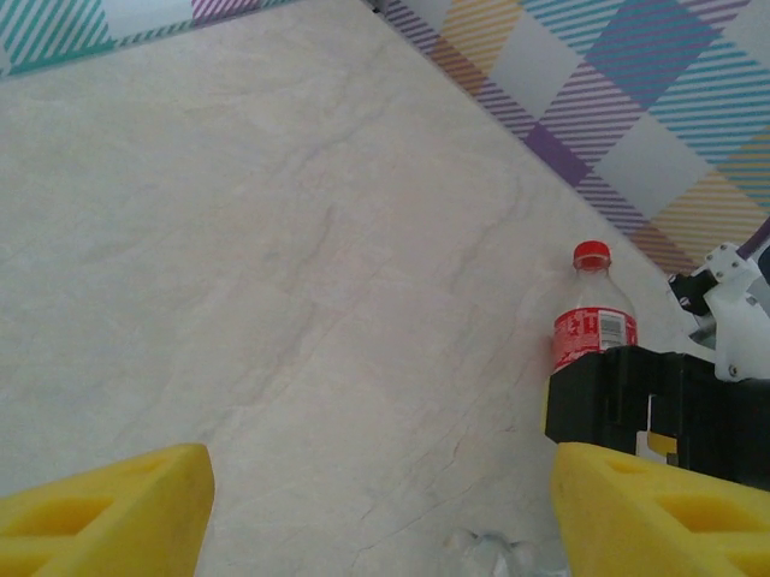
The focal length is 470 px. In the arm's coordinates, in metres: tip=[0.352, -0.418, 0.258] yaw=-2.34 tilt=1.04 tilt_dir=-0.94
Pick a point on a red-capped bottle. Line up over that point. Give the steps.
Red-capped bottle: pixel (597, 319)
Going straight down, the gripper lands at: (274, 546)
Error right in the image ≈ 0.218 m
Error up in the image ≈ 0.151 m
Image right, in the arm's axes = (cos(yaw), sin(yaw)) = (cos(-2.34), sin(-2.34)) = (-0.696, -0.718)
Image up, in the arm's axes = (-sin(yaw), cos(yaw)) = (0.718, -0.696)
Move = error right × image right + error up × image up = 0.218 × (-0.696, -0.718) + 0.151 × (0.718, -0.696) = (-0.043, -0.262) m
New position = tip + move = (0.352, -0.418) + (-0.043, -0.262) = (0.309, -0.680) m
Distance to move = √((-0.043)² + (-0.262)²) = 0.266 m
Lined up to begin with (within 0.02 m)? 0.266 ≥ 0.02, so no
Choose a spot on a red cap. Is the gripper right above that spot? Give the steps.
Red cap: pixel (592, 253)
Going straight down, the gripper lands at: (274, 546)
Error right in the image ≈ 0.260 m
Error up in the image ≈ 0.240 m
Image right, in the arm's axes = (cos(yaw), sin(yaw)) = (cos(-2.34), sin(-2.34)) = (-0.696, -0.718)
Image up, in the arm's axes = (-sin(yaw), cos(yaw)) = (0.718, -0.696)
Move = error right × image right + error up × image up = 0.260 × (-0.696, -0.718) + 0.240 × (0.718, -0.696) = (-0.009, -0.354) m
New position = tip + move = (0.352, -0.418) + (-0.009, -0.354) = (0.343, -0.772) m
Distance to move = √((-0.009)² + (-0.354)²) = 0.354 m
Lined up (within 0.02 m)? 0.354 ≥ 0.02, so no
